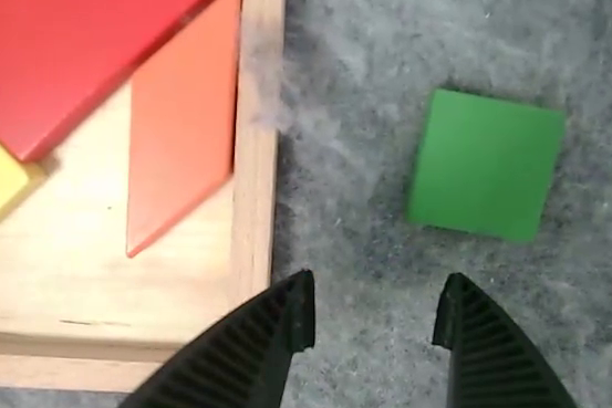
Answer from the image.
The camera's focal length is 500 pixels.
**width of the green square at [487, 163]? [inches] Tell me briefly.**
The green square at [487, 163] is roughly 1.5 in across.

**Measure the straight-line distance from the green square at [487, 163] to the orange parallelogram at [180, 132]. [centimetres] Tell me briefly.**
The distance from the green square at [487, 163] to the orange parallelogram at [180, 132] is 8.5 cm.

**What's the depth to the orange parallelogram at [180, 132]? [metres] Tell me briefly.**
Seen from the camera, the orange parallelogram at [180, 132] lies at a depth of 0.139 m.

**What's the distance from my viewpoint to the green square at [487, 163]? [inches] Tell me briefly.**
The depth of the green square at [487, 163] is 5.5 in.

